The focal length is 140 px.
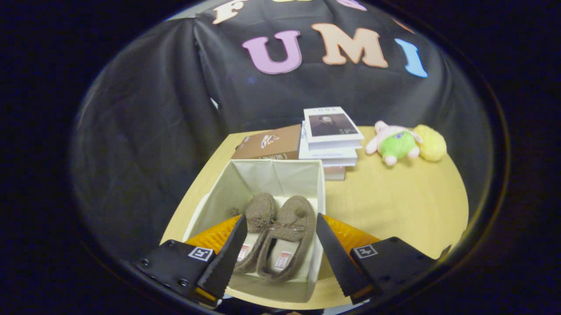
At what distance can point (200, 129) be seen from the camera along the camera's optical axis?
29.12 inches

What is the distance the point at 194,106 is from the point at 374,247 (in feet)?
3.116

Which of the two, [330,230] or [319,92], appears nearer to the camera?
[330,230]

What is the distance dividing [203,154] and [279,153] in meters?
0.584

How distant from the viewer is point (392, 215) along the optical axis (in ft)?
0.902

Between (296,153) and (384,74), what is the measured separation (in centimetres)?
68.4

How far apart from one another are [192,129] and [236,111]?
1.075 feet

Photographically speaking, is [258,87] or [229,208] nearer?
[229,208]

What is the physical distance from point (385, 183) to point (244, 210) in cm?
40.6

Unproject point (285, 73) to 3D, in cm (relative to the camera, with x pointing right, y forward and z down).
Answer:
(0.9, 62.9, -55.0)

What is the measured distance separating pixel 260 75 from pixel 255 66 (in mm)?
76

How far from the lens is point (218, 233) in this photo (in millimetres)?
94

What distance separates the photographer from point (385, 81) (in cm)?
48.2

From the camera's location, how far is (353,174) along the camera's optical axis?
41.2 cm

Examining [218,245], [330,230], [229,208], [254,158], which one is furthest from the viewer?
[254,158]

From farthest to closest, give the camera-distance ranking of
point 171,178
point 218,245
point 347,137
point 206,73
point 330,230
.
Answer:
point 206,73, point 171,178, point 347,137, point 330,230, point 218,245

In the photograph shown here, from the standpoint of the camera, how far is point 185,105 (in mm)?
601

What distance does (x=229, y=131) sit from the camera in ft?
3.207

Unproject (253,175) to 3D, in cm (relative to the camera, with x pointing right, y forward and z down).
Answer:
(-6.7, 31.4, 3.1)

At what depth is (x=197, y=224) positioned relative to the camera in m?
0.173

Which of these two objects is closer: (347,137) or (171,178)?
(347,137)

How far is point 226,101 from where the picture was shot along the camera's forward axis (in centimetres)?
81.6

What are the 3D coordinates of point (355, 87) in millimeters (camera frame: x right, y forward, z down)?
(369, 583, -455)
